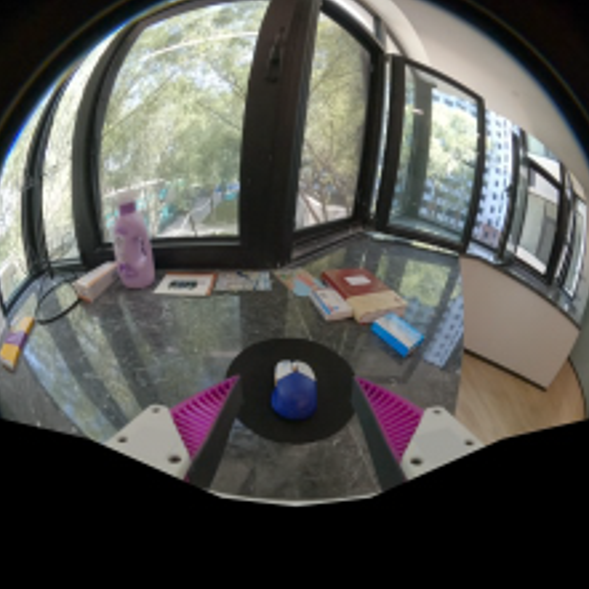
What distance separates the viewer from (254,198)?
572mm

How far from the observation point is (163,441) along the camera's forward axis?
70mm

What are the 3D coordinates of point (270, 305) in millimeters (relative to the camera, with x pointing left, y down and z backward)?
(56, 25, -546)

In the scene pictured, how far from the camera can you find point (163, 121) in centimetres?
44.5

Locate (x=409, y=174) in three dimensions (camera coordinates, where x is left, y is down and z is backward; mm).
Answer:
(-609, -640, -1012)

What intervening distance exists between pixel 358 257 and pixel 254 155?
0.551 metres

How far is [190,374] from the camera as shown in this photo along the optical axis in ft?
1.139

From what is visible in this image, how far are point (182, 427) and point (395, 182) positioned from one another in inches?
49.68

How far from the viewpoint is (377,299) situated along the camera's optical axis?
1.823 feet

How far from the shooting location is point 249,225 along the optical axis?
0.613 m

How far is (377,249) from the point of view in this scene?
3.261 ft

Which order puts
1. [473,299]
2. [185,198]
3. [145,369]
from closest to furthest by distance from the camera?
[145,369] < [185,198] < [473,299]

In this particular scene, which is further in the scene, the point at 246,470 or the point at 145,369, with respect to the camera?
the point at 145,369

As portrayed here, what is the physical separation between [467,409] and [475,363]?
1.934ft

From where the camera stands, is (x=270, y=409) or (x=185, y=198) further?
(x=185, y=198)

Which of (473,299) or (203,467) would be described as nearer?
(203,467)

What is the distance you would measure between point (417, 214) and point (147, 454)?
4.600 ft

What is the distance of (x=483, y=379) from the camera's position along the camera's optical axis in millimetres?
1383

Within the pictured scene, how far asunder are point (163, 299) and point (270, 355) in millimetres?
317

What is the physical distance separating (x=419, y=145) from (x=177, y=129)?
113.4 cm

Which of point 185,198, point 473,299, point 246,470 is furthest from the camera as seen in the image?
point 473,299

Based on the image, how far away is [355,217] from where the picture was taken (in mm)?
1174

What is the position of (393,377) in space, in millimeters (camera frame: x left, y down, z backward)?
(-180, 151, -381)
